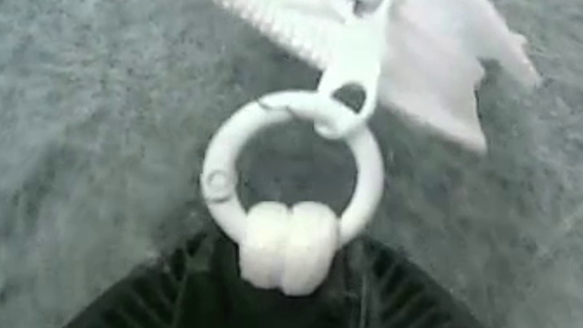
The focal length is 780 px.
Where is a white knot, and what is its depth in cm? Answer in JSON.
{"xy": [288, 245], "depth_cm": 11.5}
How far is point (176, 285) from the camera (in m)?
0.112
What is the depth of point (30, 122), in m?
0.256
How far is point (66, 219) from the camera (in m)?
0.240
